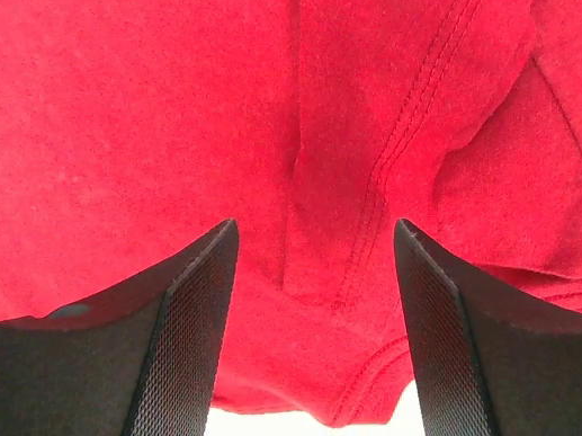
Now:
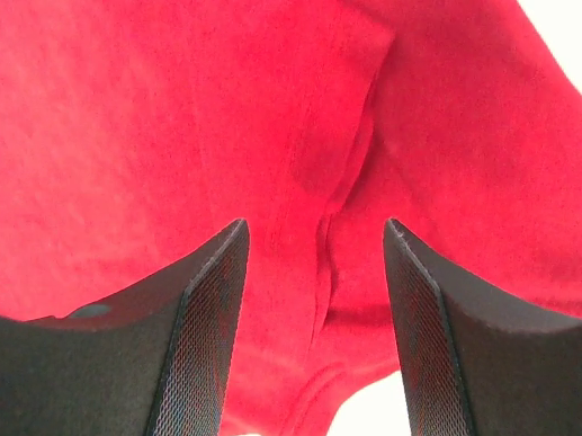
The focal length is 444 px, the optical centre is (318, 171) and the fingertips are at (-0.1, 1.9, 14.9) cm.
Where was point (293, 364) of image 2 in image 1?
[369, 333]
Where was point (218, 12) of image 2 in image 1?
out of view
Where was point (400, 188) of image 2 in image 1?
[548, 122]
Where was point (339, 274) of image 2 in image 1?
[443, 228]
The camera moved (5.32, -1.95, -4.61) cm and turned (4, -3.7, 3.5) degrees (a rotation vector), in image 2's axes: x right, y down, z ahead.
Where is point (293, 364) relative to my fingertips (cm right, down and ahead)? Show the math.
Same point in image 1: (369, 333)
Lens distortion: small
Without the rotation = (369, 333) rotated by (-4, 3.7, -3.5) degrees = (411, 367)
Shift in x = 411 - 293 = 118 px
Pixels from centre = 411 - 318 = 93 px
Depth = (focal length * move right - pixels from centre * move ahead) / shift = (444 * 5.32 - 93 * (-4.61)) / 118 = (2362.08 - (-428.73)) / 118 = 2790.81 / 118 = 23.7 cm
Right of the camera = (x - centre x) * depth / focal length = (293 - 318) * 23.7 / 444 = -1.3 cm
Down from the camera = (y - centre y) * depth / focal length = (364 - 171) * 23.7 / 444 = 10.3 cm
From the fingertips = (right, down, depth) - fingertips = (-1.3, 10.3, 23.7) - (-0.1, 1.9, 14.9) = (-1.2, 8.4, 8.8) cm
Between the fingers? no
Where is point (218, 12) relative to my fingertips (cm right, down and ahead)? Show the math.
Same point in image 1: out of view, so can't triangulate
Depth by eye: about 18.4 cm
Right of the camera = (x - centre x) * depth / focal length = (218 - 318) * 18.4 / 444 = -4.1 cm
Down from the camera = (y - centre y) * depth / focal length = (12 - 171) * 18.4 / 444 = -6.6 cm
From the fingertips = (right, down, depth) - fingertips = (-4.1, -6.6, 18.4) - (-0.1, 1.9, 14.9) = (-4.0, -8.5, 3.5) cm
Between the fingers? no
